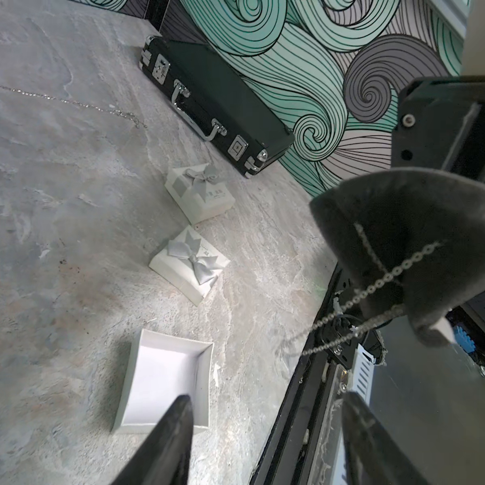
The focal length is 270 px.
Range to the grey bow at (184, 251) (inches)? about 12.6 inches
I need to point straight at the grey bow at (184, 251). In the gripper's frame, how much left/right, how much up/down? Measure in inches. left: 3.8 inches, down: 2.4 inches
